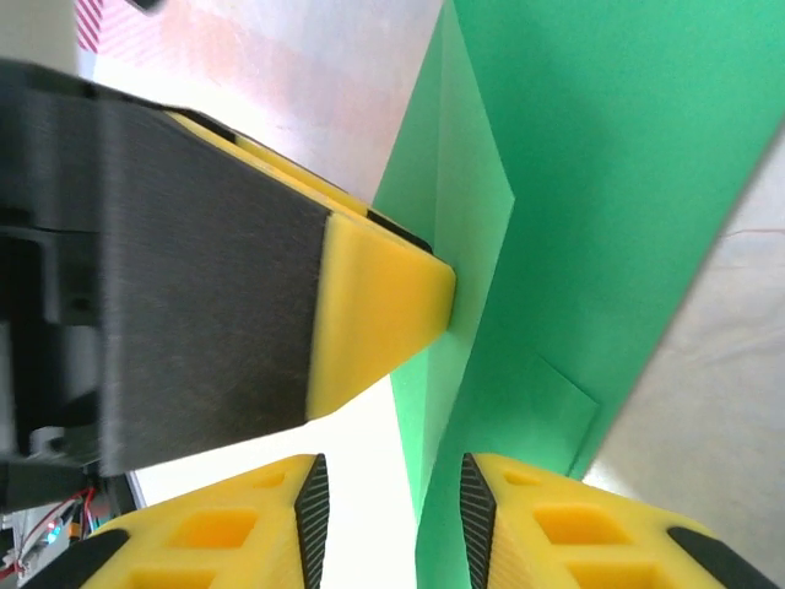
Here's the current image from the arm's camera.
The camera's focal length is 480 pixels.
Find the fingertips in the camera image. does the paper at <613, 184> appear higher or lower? Higher.
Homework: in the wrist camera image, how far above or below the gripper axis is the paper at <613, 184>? Up 49 millimeters.
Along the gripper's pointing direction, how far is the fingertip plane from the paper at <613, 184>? 32 millimeters.
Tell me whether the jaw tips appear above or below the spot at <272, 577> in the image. Above.
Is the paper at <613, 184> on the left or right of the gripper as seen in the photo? Right.
